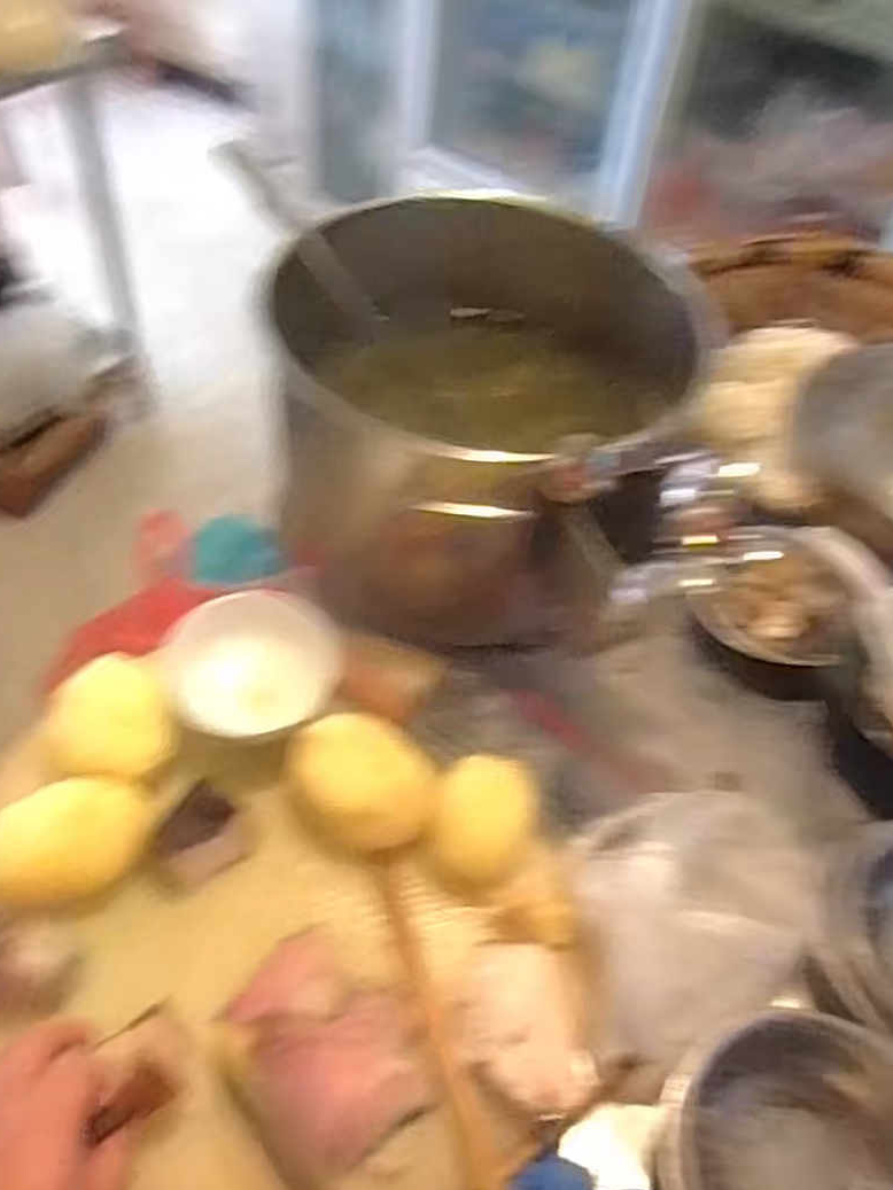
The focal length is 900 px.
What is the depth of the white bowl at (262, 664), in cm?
61.0
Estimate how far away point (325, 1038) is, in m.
0.491
